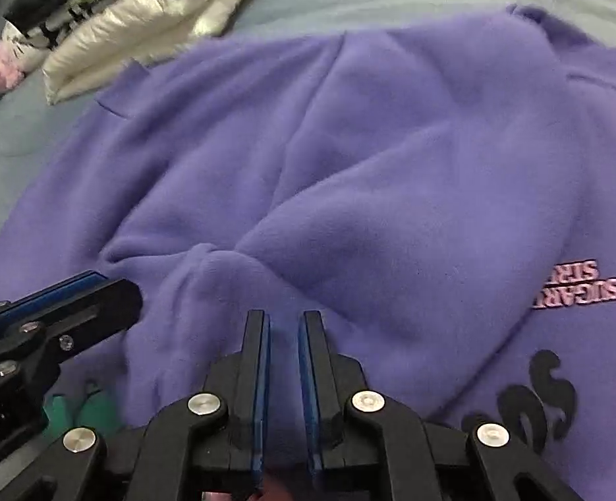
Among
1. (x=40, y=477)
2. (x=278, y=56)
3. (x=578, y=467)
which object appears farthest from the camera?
(x=278, y=56)

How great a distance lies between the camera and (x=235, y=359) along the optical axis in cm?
10.1

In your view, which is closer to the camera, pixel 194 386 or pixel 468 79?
pixel 194 386

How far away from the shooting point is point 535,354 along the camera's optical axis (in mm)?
127

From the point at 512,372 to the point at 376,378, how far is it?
50 millimetres

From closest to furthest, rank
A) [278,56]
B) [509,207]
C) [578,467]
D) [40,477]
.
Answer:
[40,477] < [578,467] < [509,207] < [278,56]

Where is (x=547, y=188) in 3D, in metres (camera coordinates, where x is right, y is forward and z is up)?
(0.099, 0.145, 0.023)

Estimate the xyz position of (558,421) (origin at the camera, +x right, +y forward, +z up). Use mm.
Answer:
(87, 112, -60)

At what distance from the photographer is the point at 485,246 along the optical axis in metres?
0.136

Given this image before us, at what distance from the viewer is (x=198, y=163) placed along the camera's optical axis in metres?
0.210

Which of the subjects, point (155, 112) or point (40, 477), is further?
point (155, 112)

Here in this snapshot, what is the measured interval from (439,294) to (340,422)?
69mm

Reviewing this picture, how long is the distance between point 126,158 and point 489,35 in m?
0.227

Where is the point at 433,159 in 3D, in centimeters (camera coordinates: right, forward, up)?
(5.4, 16.2, 3.8)

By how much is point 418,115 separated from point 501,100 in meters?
0.043

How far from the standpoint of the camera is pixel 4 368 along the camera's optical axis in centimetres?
10.2

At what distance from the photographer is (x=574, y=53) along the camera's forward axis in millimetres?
203

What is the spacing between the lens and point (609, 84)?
178 millimetres

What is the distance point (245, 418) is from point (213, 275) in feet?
0.246

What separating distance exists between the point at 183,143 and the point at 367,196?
132mm

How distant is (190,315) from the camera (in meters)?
0.140

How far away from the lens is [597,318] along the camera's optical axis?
4.89 inches

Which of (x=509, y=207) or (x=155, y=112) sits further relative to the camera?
(x=155, y=112)
